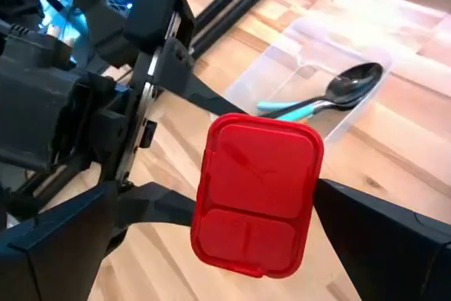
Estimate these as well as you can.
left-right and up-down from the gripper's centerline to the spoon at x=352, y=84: right 7.4 inches / up 0.5 inches
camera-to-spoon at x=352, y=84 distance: 13.4 inches
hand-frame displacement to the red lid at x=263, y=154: right 0.6 inches / up 0.6 inches / forward 0.2 inches
